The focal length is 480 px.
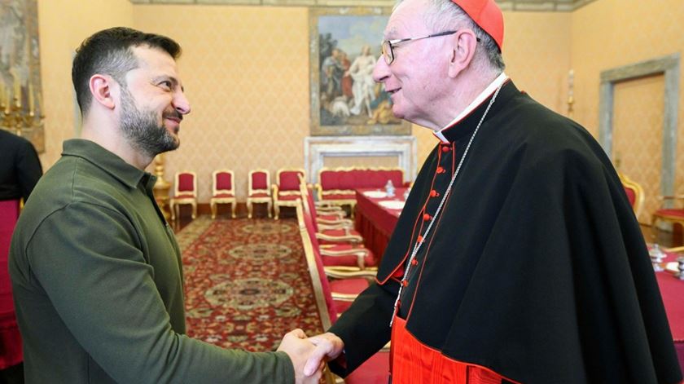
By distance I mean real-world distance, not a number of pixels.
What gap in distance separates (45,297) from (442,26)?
1139 mm

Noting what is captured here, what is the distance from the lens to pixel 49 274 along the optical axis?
0.96 metres

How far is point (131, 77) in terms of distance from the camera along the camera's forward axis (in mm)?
1250

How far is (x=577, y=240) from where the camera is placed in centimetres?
96

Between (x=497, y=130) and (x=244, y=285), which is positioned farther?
(x=244, y=285)

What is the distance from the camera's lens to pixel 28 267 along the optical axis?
1.03m

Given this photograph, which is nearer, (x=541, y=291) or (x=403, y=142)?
(x=541, y=291)

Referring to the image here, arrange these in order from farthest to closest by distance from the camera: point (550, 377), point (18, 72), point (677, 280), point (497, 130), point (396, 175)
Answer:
point (396, 175)
point (18, 72)
point (677, 280)
point (497, 130)
point (550, 377)

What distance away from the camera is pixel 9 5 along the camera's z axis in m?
5.95

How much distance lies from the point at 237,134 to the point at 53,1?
14.4ft

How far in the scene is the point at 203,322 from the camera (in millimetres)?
3990

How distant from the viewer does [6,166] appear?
8.32ft

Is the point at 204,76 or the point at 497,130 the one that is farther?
the point at 204,76

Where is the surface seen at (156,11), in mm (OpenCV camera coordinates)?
(-4011, -3914, 10328)

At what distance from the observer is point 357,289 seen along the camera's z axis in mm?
3354

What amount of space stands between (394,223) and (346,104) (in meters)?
6.91

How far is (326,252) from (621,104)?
838 cm

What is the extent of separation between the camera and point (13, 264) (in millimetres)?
1104

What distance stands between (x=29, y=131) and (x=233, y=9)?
18.2ft

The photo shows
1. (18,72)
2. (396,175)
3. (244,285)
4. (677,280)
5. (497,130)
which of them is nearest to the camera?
(497,130)

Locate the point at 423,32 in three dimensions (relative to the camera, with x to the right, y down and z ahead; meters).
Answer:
(0.21, -0.41, 1.24)

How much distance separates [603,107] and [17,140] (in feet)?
33.6

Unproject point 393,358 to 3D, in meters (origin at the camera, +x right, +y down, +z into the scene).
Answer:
(0.14, 0.45, 1.29)
